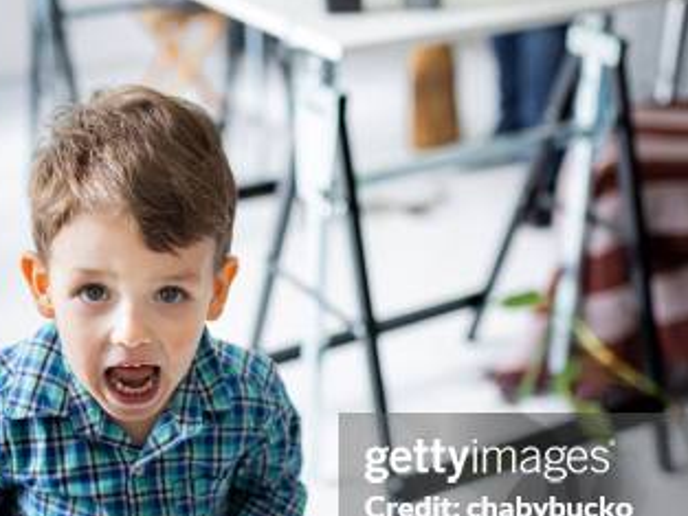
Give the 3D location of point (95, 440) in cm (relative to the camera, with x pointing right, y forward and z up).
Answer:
(-19, 84, -14)

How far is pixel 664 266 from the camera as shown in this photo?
6.63 feet

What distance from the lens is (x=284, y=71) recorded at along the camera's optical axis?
7.24ft

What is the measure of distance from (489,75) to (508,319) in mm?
1714

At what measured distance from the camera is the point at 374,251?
269 centimetres

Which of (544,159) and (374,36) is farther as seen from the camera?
(544,159)

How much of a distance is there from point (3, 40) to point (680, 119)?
2451 mm

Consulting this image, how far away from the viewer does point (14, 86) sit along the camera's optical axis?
3.77 meters

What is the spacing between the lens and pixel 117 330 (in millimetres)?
776

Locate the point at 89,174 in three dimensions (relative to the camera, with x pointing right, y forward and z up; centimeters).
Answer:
(-18, 78, 6)

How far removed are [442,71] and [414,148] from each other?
0.77 ft

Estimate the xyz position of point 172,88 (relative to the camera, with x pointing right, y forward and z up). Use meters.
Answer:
(-0.53, 3.53, 0.53)

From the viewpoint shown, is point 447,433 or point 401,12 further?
point 447,433

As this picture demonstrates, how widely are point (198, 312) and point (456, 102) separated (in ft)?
8.29

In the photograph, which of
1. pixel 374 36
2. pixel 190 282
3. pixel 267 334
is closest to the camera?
pixel 190 282

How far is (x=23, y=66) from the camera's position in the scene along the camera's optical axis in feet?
12.6

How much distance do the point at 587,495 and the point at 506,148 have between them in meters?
0.58

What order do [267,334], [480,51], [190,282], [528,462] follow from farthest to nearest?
[480,51], [267,334], [528,462], [190,282]

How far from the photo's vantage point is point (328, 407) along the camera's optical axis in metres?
2.05

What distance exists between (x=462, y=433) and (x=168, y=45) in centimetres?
157

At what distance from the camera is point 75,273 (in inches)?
30.7

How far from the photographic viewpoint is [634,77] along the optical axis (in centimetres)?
320

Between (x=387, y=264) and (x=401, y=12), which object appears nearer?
(x=401, y=12)
